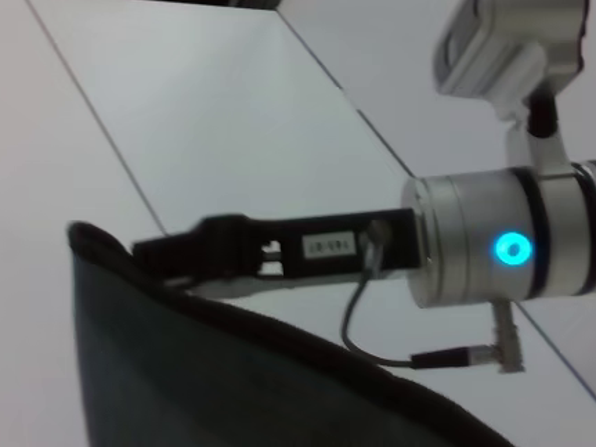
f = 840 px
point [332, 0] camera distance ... 108 centimeters.
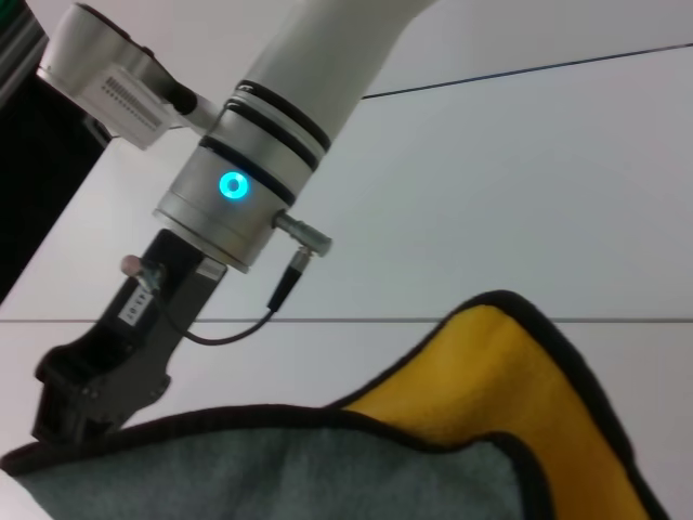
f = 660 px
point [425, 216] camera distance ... 72 centimeters.
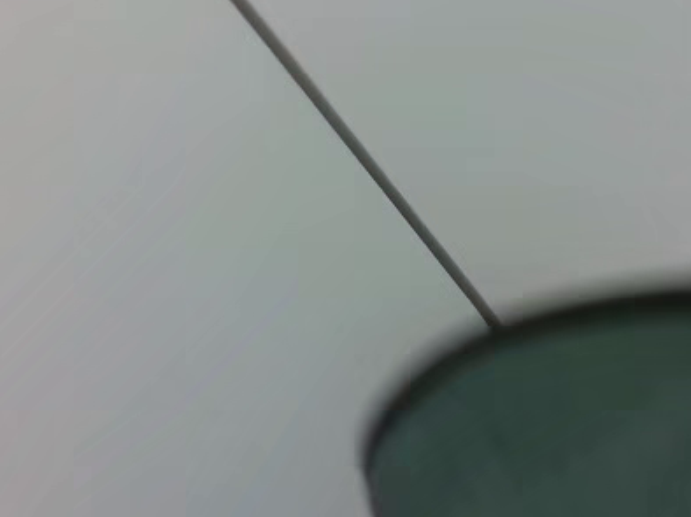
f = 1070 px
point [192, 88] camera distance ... 31 centimeters.
